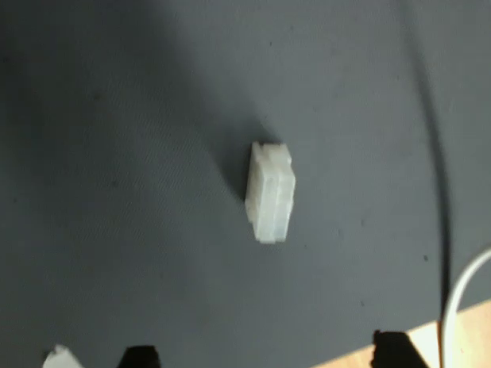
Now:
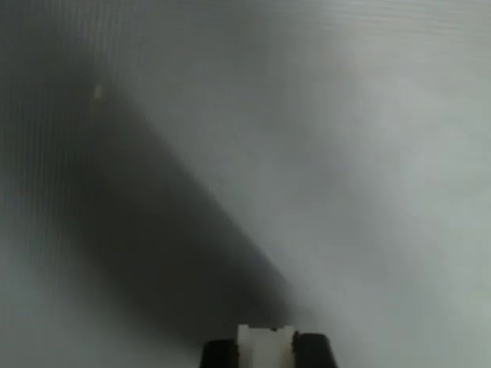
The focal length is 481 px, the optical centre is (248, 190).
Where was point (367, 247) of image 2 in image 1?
[343, 122]
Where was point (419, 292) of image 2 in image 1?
[367, 161]
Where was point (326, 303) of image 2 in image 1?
[309, 159]
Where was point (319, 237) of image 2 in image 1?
[316, 109]
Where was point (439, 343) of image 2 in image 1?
[371, 202]
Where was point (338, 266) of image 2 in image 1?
[322, 133]
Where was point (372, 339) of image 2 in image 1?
[331, 192]
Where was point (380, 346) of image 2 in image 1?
[335, 199]
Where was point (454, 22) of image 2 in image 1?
out of view
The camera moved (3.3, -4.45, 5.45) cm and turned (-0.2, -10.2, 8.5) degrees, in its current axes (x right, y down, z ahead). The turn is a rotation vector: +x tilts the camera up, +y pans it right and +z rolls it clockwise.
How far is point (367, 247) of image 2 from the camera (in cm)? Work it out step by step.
In image 1: (343, 122)
Lens distortion: small
Corrected for the turn = (343, 122) rotated by (0.2, 10.2, -8.5) degrees = (424, 96)
Disparity in y = 96 - 247 = -151 px
Pixels from centre = 96 - 190 = -94 px
Depth = (focal length · move down - pixels from centre · move ahead) / disparity = (481 · (-4.45) - (-94) · 5.45) / (-151) = (-2140.45 - (-512.3)) / (-151) = -1628.15 / (-151) = 10.8 cm
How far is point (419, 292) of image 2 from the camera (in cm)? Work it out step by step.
In image 1: (367, 161)
Lens distortion: small
Corrected for the turn = (367, 161) rotated by (0.2, 10.2, -8.5) degrees = (457, 132)
Disparity in y = 132 - 292 = -160 px
Pixels from centre = 132 - 190 = -58 px
Depth = (focal length · move down - pixels from centre · move ahead) / disparity = (481 · (-4.45) - (-58) · 5.45) / (-160) = (-2140.45 - (-316.1)) / (-160) = -1824.35 / (-160) = 11.4 cm
